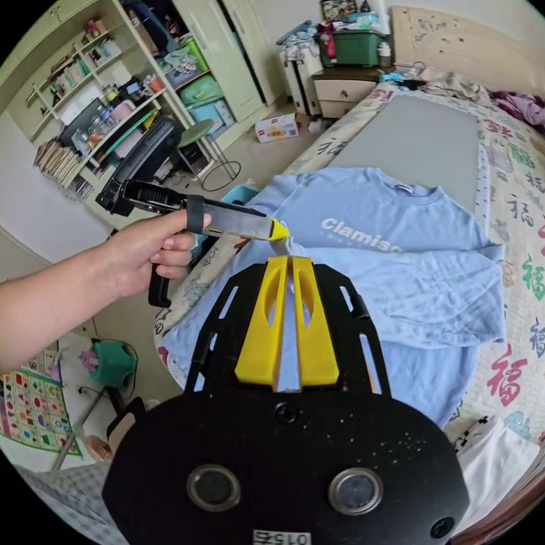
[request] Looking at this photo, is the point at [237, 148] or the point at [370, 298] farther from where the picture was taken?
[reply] the point at [237, 148]
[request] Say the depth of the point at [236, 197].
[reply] about 1.3 meters
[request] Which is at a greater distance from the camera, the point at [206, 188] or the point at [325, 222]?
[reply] the point at [206, 188]
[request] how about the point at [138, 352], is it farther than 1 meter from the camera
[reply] yes
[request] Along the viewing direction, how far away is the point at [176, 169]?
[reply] about 2.4 meters
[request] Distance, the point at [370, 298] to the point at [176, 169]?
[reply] about 2.9 meters
